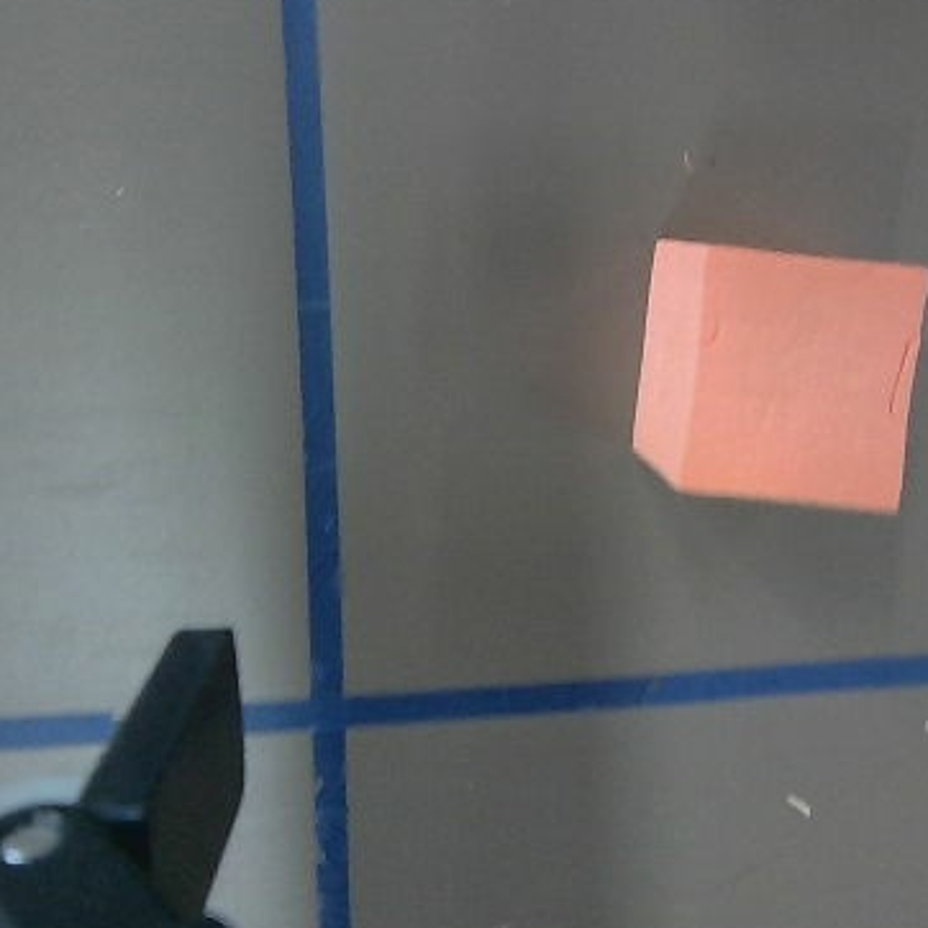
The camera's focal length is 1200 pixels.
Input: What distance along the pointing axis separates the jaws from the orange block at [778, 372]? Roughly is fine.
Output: Approx. 0.15 meters.
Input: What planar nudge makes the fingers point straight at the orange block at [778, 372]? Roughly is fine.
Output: Right 0.05 meters, up 0.01 meters.
